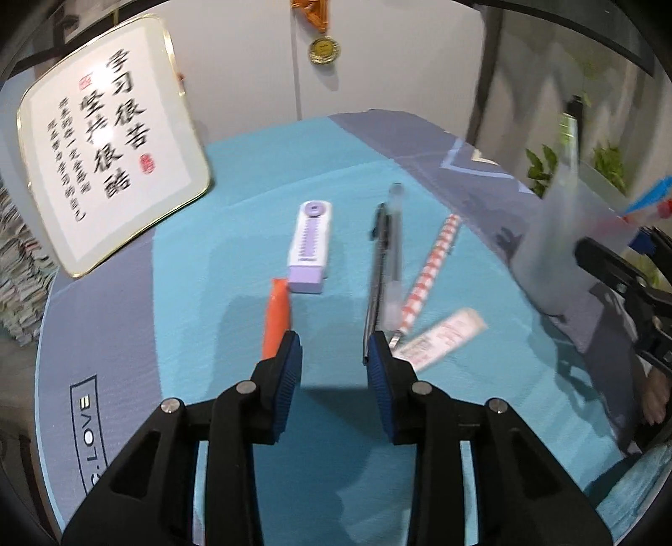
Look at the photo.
Would cropping away the left half of this picture keep the white eraser in view?
[a] no
[b] yes
Answer: b
In a horizontally flipped copy of this photo, which side of the white eraser would the purple-and-white correction tape be on: left or right?
[a] left
[b] right
Answer: b
